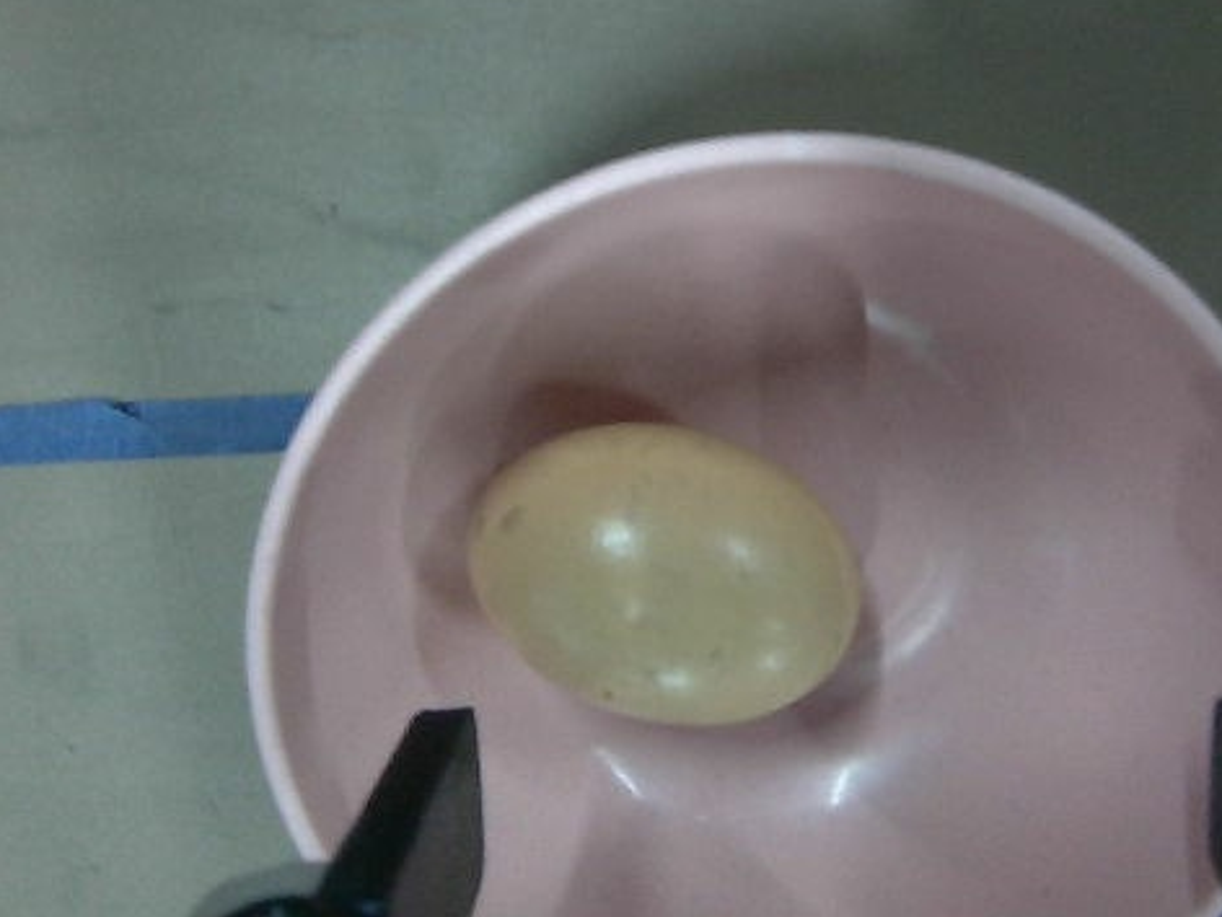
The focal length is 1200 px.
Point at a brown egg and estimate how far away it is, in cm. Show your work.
Position in the image: (658, 568)
Endpoints: (475, 511), (850, 636)
Size in the image = sqrt((850 - 475)^2 + (636 - 511)^2) = 395 px
Real size: about 5.8 cm
Distance from the camera = focal length * real size / size in the image = 1200 * 5.8 / 395 = 17.6 cm
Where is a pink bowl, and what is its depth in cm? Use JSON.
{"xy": [1049, 452], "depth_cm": 18.5}
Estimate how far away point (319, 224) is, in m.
0.192
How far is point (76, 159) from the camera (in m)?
0.189
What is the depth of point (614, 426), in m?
0.181
